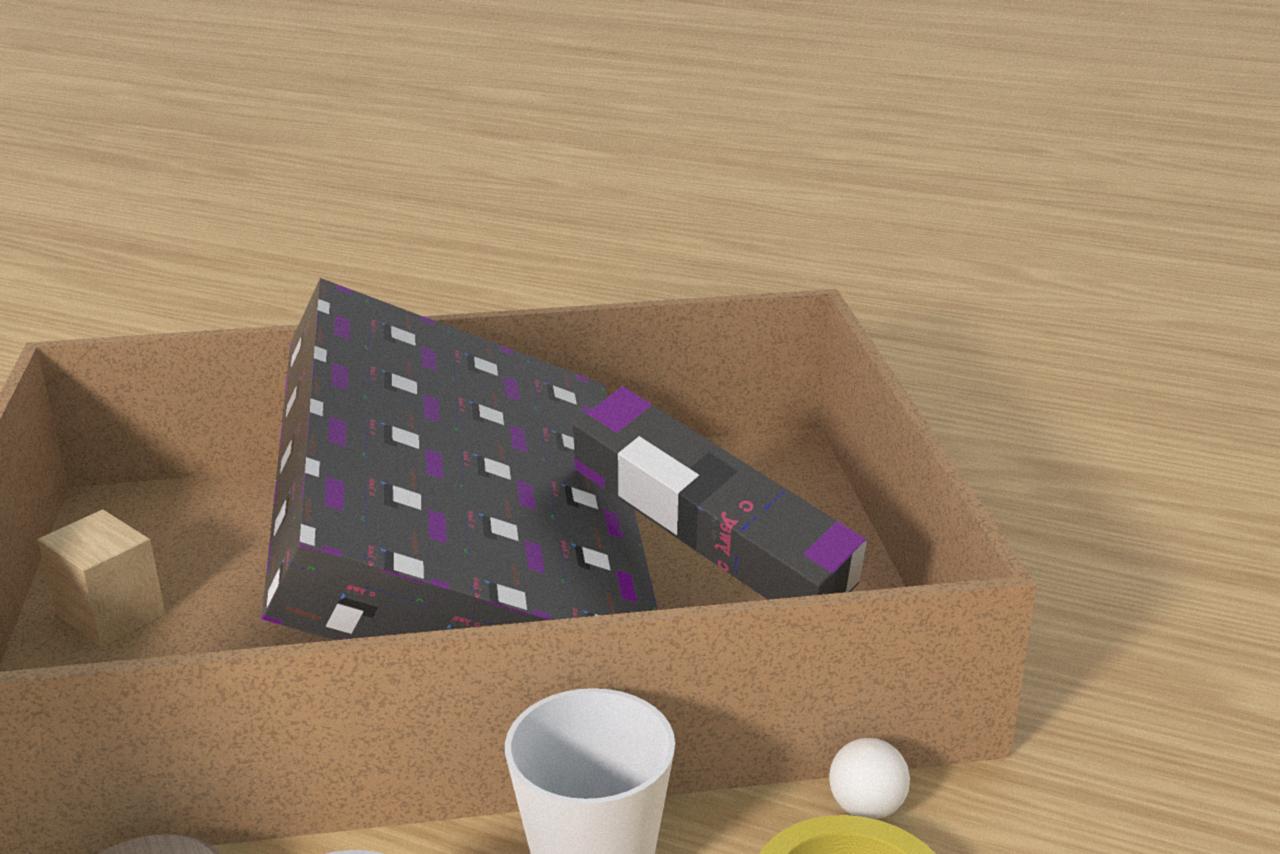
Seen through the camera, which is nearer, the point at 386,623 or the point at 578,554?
the point at 386,623

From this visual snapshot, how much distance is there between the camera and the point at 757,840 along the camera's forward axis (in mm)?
765

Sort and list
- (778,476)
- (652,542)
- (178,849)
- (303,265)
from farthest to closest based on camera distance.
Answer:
(303,265) → (778,476) → (652,542) → (178,849)

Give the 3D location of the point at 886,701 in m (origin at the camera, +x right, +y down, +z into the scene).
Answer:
(0.135, 0.150, 0.786)

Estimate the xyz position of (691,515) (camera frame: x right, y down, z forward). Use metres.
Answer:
(0.030, 0.052, 0.842)

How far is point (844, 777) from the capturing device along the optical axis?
76.1cm

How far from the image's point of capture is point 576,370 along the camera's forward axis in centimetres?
110.0

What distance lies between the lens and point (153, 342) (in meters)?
1.039

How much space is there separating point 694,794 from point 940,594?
6.96 inches

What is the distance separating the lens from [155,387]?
1.056 m

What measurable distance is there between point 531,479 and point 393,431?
0.090 metres

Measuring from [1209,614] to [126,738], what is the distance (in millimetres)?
667

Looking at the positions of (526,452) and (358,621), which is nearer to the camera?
(358,621)

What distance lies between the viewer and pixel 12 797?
73.0cm

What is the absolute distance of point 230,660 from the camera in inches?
27.97

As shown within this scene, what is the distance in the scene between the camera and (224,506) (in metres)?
1.058

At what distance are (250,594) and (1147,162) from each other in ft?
4.096
